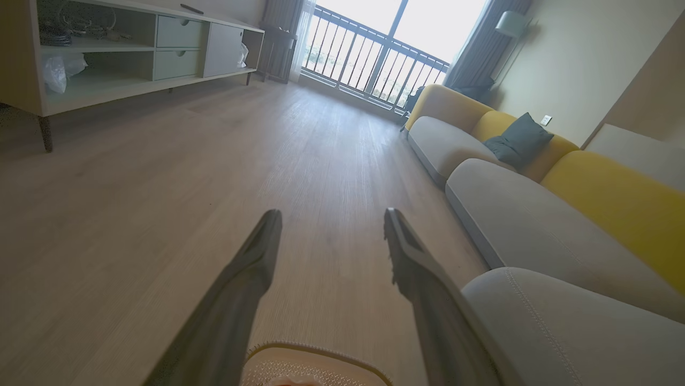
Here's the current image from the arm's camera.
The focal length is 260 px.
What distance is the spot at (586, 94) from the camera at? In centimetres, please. roughly 187.3 centimetres
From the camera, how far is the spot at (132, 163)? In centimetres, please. roughly 93.9 centimetres
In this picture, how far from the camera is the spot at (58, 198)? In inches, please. roughly 27.8 inches
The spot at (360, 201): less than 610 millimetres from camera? no
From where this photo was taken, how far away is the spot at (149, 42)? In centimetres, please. roughly 107.5 centimetres
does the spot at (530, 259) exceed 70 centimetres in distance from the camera yes
